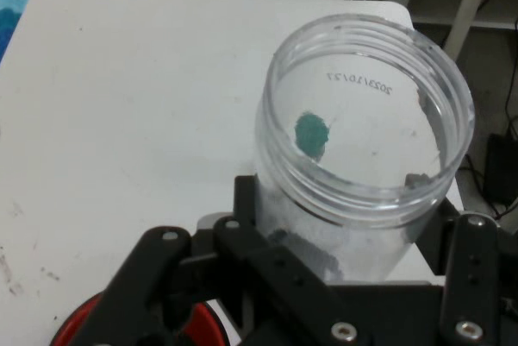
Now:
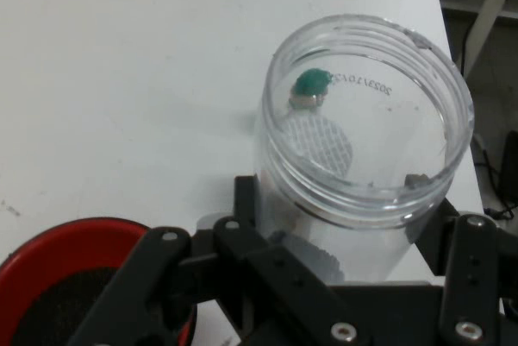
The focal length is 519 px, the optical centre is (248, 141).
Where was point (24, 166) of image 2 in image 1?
[57, 231]
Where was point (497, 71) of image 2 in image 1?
[473, 76]
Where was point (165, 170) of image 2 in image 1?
[185, 223]
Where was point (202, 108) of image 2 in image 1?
[211, 160]
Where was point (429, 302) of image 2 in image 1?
on the gripper
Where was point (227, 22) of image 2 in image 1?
[224, 74]
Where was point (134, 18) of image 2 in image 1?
[139, 77]
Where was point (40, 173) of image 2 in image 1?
[72, 237]
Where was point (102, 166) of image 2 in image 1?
[128, 225]
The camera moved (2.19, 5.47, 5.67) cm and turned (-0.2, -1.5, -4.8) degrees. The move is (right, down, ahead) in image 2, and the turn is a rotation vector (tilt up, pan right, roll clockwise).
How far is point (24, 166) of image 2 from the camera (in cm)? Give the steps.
In image 1: (57, 231)
Lens distortion: small
Without the rotation = (57, 231) rotated by (0.2, 1.5, 4.8) degrees = (66, 213)
Shift in y = 213 − 166 = 47 px
Pixels from centre = 213 − 141 = 72 px
Depth = (focal length × move down − pixels from centre × move ahead) ÷ shift = (519 × 5.47 − 72 × 5.67) ÷ 47 = (2838.93 − 408.24) ÷ 47 = 2430.69 ÷ 47 = 51.7 cm
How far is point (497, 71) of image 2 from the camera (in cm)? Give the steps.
In image 1: (473, 76)
Lens distortion: small
Without the rotation = (473, 76) rotated by (0.2, 1.5, 4.8) degrees = (494, 93)
Shift in y = 93 − 71 = 22 px
Pixels from centre = 93 − 141 = -48 px
Depth = (focal length × move down − pixels from centre × move ahead) ÷ shift = (519 × 5.47 − (-48) × 5.67) ÷ 22 = (2838.93 − (-272.16)) ÷ 22 = 3111.09 ÷ 22 = 141.4 cm
